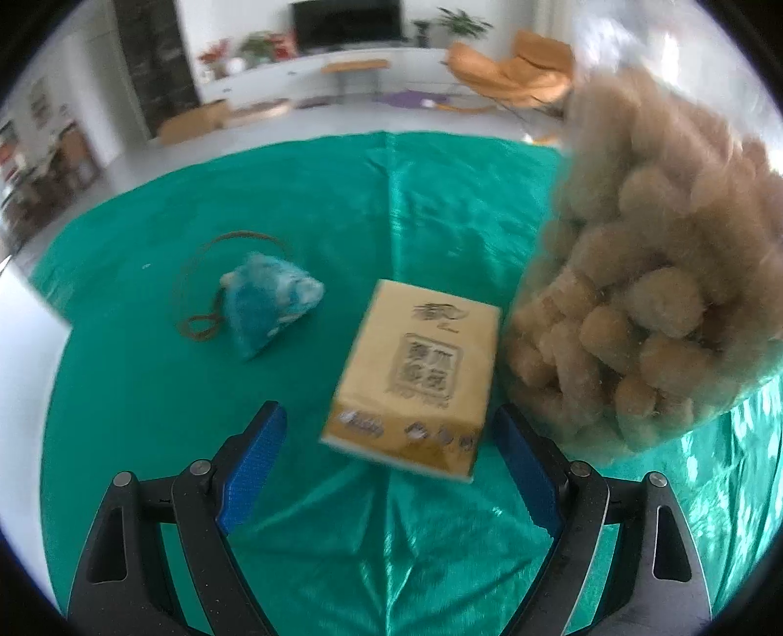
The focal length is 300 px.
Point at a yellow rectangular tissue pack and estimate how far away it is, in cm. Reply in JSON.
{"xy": [409, 405], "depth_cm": 9.8}
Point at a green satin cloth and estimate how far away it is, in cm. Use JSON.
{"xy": [346, 546], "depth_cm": 9.2}
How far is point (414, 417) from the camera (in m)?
0.10
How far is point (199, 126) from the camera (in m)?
1.67
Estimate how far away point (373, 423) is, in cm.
9.5
